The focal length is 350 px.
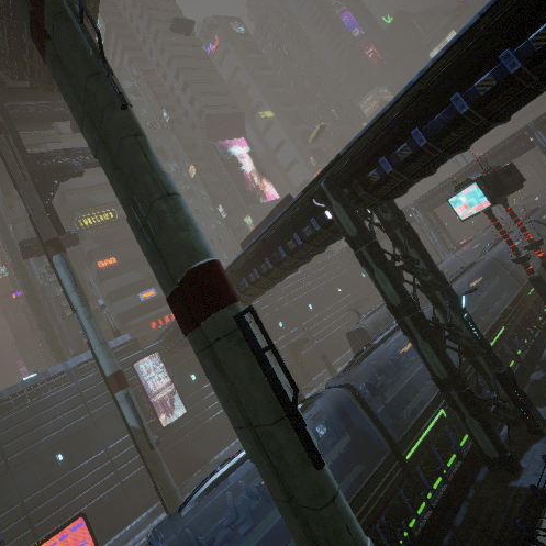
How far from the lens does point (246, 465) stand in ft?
42.4

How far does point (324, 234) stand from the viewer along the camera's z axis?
1486cm

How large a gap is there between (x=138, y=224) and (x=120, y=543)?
27.4 metres

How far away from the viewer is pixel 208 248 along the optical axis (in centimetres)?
796

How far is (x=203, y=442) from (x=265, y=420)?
2953 centimetres

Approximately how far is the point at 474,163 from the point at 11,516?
4957cm

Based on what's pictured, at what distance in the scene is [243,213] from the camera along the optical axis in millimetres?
62781

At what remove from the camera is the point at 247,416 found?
822cm

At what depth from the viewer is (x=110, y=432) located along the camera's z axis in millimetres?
29788

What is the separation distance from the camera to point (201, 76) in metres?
64.6

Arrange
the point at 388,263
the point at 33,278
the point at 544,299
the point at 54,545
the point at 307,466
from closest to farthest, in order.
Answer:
the point at 307,466
the point at 388,263
the point at 544,299
the point at 54,545
the point at 33,278

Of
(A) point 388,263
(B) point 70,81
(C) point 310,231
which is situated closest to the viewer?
(B) point 70,81

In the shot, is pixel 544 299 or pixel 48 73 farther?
pixel 48 73

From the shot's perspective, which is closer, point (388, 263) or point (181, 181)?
point (388, 263)

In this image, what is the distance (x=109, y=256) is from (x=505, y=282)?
42.2 meters

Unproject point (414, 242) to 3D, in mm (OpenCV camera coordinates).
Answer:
(5832, -1298, 14701)

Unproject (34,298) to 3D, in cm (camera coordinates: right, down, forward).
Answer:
(-2862, 297, 4135)

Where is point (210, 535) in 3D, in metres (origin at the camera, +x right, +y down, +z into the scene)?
(-1.99, 8.21, 11.28)

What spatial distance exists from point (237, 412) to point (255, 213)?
2193 inches

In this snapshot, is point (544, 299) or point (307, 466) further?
point (544, 299)

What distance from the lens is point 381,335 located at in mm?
17171

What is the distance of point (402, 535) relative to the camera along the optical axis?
10.7 meters

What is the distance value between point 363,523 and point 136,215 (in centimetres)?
1180
